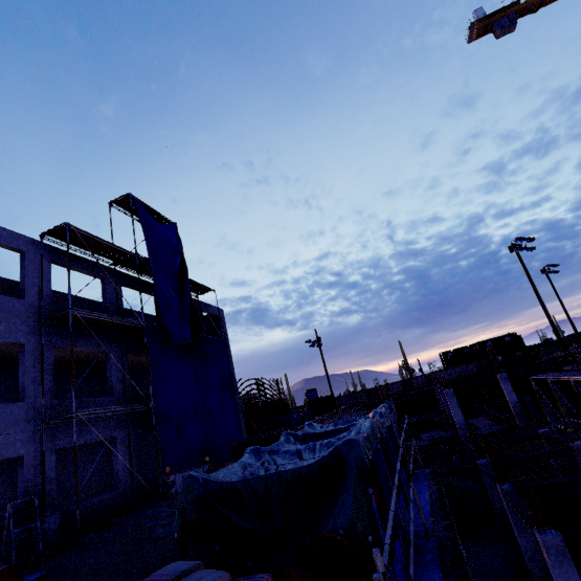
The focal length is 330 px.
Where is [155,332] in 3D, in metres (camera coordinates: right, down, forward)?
(-7.00, 2.18, 17.41)

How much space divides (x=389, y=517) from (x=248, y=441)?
6.60 m

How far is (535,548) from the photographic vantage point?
13.9 m

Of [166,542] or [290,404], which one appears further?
[290,404]

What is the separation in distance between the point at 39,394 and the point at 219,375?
10.5m

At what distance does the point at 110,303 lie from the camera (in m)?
17.6

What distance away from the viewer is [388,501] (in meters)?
5.05

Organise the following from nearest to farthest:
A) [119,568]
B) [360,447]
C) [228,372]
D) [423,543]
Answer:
1. [360,447]
2. [423,543]
3. [119,568]
4. [228,372]

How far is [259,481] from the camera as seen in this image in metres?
3.97

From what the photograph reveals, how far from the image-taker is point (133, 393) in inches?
874

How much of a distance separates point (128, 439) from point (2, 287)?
9.83 m

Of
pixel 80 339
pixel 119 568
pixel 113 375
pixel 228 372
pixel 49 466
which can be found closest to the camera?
pixel 119 568

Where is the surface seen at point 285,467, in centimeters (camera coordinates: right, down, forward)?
(-8, 280, 524)

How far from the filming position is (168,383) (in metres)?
17.0

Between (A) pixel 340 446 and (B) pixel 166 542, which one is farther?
(B) pixel 166 542

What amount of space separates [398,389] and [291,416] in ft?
108

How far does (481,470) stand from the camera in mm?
19315

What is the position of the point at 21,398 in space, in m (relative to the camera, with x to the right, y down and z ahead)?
(-9.84, 3.95, 12.27)

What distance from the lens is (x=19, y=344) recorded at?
1289 centimetres

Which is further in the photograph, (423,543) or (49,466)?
(49,466)

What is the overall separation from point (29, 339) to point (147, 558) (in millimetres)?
10019

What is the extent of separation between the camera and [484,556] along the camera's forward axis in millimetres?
16809

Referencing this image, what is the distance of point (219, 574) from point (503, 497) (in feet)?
57.2
